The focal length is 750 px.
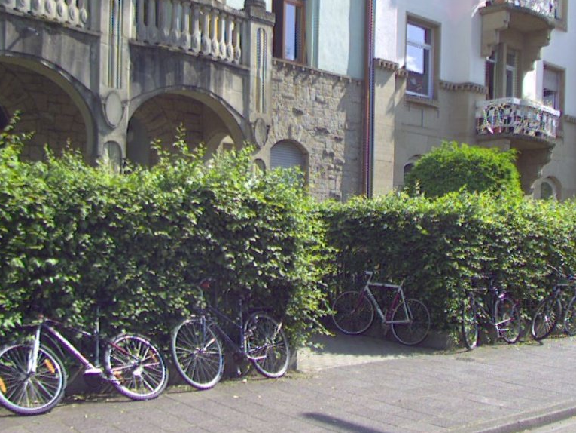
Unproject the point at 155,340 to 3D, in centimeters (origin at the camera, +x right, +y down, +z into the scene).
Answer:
(-126, 112, 694)

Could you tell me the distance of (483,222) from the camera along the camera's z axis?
36.7 ft

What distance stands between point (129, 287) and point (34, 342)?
115cm

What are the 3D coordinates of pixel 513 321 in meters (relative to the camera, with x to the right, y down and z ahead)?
(3.37, 1.53, 11.58)

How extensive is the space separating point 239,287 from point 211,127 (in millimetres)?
7059

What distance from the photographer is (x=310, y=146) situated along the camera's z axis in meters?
17.4

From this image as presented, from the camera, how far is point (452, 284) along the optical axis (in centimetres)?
1058

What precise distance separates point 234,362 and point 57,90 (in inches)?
261

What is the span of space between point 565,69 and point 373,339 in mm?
18773

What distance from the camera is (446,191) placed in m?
13.5

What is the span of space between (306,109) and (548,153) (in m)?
10.4

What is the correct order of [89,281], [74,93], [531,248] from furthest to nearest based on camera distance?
[531,248], [74,93], [89,281]

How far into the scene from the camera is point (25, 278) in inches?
247

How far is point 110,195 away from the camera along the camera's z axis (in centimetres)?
683

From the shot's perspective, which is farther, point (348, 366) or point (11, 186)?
point (348, 366)

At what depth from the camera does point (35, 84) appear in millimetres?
12046

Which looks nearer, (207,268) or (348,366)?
(207,268)

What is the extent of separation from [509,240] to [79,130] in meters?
7.18

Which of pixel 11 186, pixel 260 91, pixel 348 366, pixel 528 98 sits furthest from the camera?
pixel 528 98

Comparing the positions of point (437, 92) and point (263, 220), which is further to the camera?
point (437, 92)

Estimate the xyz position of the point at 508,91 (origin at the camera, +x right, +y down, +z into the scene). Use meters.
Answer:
(6.43, -3.50, 22.89)

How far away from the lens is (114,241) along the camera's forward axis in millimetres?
6834

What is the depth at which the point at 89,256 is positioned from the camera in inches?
262
